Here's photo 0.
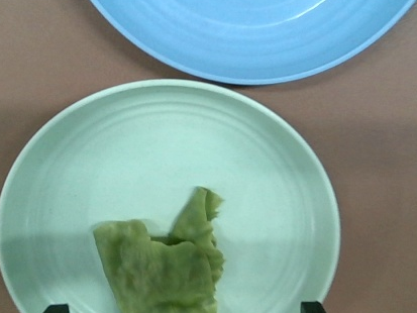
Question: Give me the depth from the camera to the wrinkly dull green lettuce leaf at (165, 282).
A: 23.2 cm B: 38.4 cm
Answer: A

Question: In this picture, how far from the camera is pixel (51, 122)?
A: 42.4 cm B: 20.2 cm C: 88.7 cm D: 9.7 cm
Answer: B

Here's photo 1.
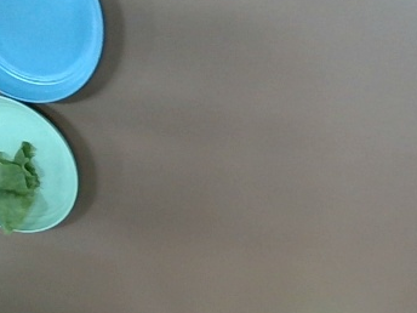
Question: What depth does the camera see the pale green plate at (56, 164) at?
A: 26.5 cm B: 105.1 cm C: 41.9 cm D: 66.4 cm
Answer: D

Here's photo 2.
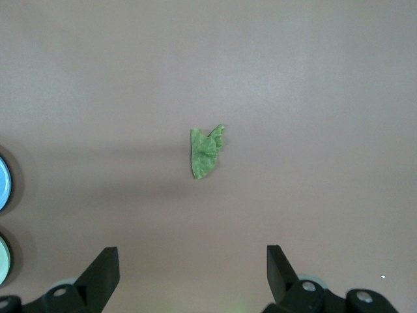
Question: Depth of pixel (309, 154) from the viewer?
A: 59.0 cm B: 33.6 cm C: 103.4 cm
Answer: A

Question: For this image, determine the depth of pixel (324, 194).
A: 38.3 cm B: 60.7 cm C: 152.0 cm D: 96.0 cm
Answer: B

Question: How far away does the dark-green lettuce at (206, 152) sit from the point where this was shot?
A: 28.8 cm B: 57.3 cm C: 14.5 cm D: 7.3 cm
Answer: B

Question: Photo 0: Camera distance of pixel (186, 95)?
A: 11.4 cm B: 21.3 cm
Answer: B

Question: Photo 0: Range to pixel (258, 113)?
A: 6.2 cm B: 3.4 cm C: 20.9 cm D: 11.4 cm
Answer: C

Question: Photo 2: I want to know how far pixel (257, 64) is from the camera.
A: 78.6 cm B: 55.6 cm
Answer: B

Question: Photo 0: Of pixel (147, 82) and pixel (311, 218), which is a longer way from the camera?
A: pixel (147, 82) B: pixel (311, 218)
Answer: B

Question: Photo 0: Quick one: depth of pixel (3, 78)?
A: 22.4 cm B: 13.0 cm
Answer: A

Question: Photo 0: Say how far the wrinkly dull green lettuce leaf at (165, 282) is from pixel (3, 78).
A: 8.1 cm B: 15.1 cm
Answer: B

